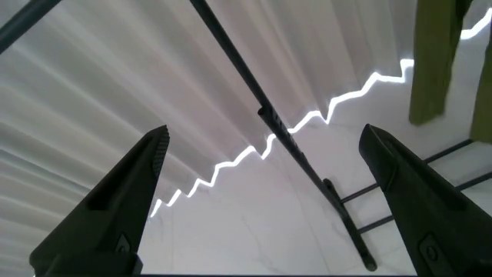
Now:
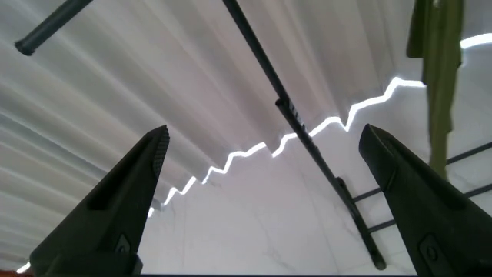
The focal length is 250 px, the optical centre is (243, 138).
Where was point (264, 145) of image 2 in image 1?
[251, 149]
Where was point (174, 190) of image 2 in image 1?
[160, 202]
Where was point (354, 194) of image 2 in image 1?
[342, 195]
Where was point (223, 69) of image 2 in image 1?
[204, 75]
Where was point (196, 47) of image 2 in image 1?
[175, 53]
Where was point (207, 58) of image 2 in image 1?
[187, 64]
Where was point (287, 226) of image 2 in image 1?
[278, 232]
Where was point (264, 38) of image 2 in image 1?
[245, 42]
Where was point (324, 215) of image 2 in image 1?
[314, 218]
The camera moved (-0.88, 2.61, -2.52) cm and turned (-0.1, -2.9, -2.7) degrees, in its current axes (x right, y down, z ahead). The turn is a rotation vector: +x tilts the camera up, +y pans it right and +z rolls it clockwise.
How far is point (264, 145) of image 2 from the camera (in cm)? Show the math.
Same point in image 1: (251, 149)
Lens distortion: small
Without the rotation = (251, 149) rotated by (0.1, 2.9, 2.7) degrees = (263, 149)
Shift in y = 149 - 145 = 4 px, too small to triangulate
Depth by eye ≈ 149.8 cm
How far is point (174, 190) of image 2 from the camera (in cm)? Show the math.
Same point in image 1: (160, 202)
Lens distortion: small
Without the rotation = (160, 202) rotated by (0.1, 2.9, 2.7) degrees = (171, 197)
Shift in y = 197 - 190 = 7 px, too small to triangulate
Depth by eye ≈ 166.1 cm
